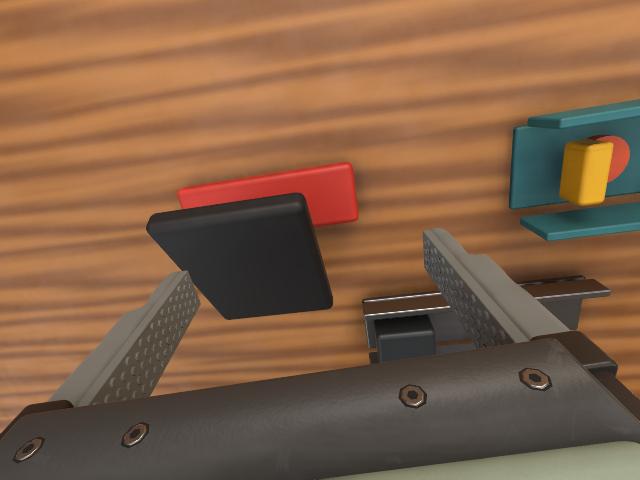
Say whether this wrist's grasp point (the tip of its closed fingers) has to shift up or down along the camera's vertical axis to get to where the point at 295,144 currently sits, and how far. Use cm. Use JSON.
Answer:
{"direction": "up", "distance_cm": 10.8}

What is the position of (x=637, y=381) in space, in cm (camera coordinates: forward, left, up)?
(40.0, -40.1, -17.9)

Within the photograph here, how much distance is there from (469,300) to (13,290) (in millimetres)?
528

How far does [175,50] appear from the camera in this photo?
28.7 centimetres

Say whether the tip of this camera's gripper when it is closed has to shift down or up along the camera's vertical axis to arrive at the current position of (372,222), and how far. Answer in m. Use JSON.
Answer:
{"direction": "up", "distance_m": 0.032}

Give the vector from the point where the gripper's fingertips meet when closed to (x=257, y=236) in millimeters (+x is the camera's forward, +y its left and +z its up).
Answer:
(63, 36, 16)

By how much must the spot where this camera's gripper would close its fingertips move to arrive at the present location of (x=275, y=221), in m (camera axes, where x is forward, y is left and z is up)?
(0.053, 0.022, 0.026)

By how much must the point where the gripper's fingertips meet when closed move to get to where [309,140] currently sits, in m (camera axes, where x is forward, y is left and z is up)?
(0.159, 0.004, 0.111)

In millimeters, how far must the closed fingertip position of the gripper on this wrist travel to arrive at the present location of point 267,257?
88

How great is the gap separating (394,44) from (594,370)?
0.288 metres

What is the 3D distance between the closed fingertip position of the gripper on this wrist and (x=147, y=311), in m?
0.068

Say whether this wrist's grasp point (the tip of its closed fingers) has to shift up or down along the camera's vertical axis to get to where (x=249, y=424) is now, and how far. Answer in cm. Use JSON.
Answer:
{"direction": "down", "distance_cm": 1.9}

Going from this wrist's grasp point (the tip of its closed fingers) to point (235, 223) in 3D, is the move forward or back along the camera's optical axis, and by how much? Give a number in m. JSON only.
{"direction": "forward", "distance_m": 0.053}

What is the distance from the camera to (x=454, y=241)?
0.129 meters

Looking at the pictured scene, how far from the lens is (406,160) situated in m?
0.313

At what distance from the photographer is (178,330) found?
0.439 feet

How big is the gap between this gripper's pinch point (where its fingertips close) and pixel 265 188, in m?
0.178

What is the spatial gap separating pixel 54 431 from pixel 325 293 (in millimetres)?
223

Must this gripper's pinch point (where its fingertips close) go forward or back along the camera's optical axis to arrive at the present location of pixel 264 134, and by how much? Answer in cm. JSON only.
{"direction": "forward", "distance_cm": 15.9}

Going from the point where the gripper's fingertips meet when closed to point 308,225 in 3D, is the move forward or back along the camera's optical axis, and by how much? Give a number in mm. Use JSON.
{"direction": "forward", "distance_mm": 60}
